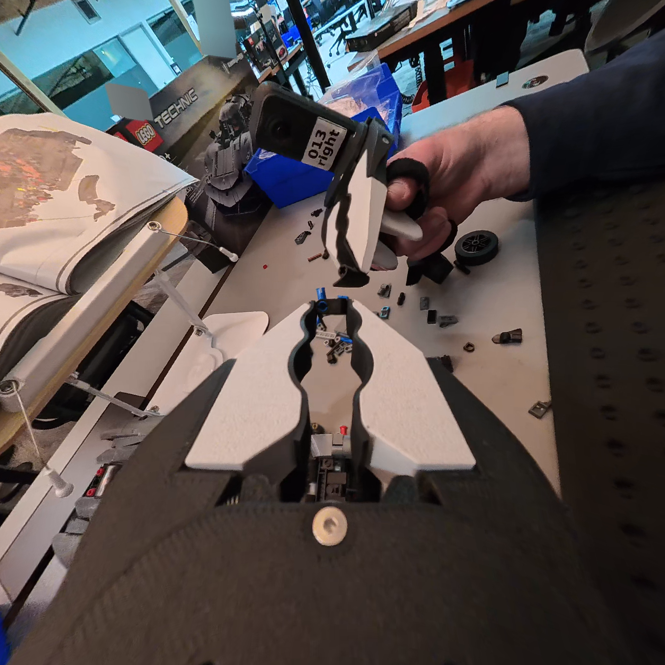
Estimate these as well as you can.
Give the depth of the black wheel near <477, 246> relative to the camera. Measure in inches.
About 12.0 inches.

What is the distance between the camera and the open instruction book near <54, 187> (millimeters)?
Maybe 288 millimeters.

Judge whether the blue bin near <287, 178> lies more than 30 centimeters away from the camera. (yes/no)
yes

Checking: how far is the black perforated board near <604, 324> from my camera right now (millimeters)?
202 millimeters from the camera.

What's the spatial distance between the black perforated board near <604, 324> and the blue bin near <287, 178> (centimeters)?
Around 55.4 centimeters.

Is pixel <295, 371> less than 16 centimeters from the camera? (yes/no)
yes

